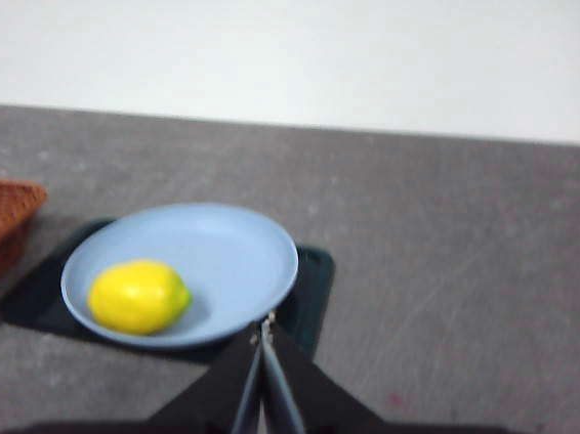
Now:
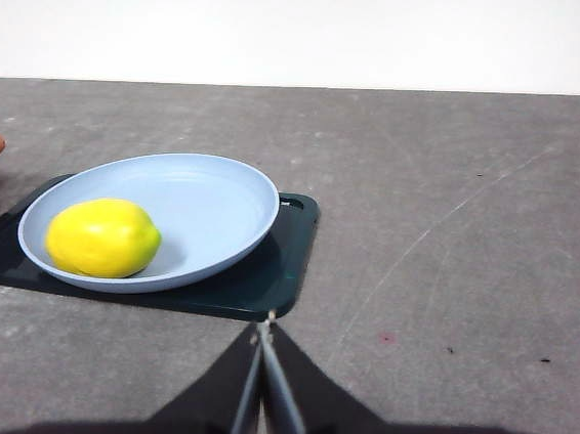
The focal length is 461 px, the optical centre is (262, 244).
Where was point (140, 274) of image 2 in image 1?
[170, 332]
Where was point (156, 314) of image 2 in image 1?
[184, 368]
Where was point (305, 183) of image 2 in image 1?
[322, 233]
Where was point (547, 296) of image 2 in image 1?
[545, 363]
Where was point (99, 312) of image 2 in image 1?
[133, 364]
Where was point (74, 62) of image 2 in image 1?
[103, 97]
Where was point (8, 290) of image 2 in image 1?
[50, 337]
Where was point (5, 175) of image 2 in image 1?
[42, 216]
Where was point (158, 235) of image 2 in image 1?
[188, 297]
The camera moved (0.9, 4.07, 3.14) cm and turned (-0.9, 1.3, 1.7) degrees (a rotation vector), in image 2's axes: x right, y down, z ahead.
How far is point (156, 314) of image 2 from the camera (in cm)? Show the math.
In image 1: (184, 368)
Lens distortion: small
With the camera's turn undone = (184, 368) rotated by (0.9, -1.3, -1.7) degrees = (177, 363)
Shift in y = 363 - 314 = 49 px
Pixels from centre = 363 - 244 = 119 px
Depth = (focal length · move down - pixels from centre · move ahead) / shift = (461 · 4.07 - 119 · 3.14) / 49 = (1876.27 - 373.66) / 49 = 1502.61 / 49 = 30.7 cm
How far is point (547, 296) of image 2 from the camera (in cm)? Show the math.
In image 1: (545, 363)
Lens distortion: small
With the camera's turn undone = (545, 363) rotated by (0.9, -1.3, -1.7) degrees = (533, 346)
Shift in y = 346 - 296 = 50 px
Pixels from centre = 346 - 244 = 102 px
Depth = (focal length · move down - pixels from centre · move ahead) / shift = (461 · 4.07 - 102 · 3.14) / 50 = (1876.27 - 320.28) / 50 = 1555.99 / 50 = 31.1 cm
